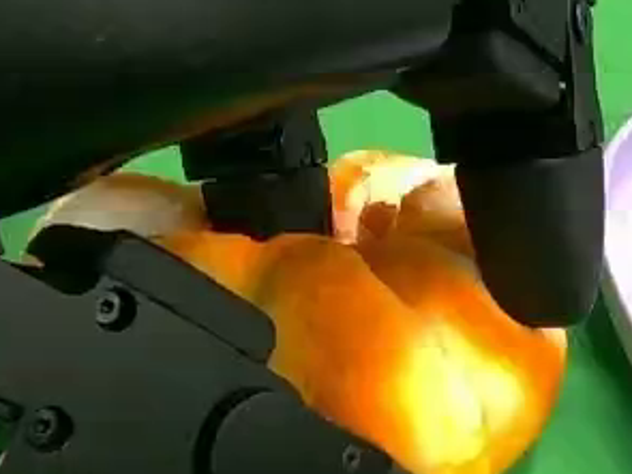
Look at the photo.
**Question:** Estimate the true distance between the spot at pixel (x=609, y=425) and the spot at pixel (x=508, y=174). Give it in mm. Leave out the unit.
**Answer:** 85

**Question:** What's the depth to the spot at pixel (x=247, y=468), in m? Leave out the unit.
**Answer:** 0.102

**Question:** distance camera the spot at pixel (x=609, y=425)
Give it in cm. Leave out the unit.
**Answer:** 19.1

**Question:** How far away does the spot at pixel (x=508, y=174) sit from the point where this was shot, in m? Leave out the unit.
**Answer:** 0.138

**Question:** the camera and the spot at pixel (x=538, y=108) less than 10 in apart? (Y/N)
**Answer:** Y.

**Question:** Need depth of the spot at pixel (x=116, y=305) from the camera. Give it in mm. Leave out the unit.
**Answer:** 99

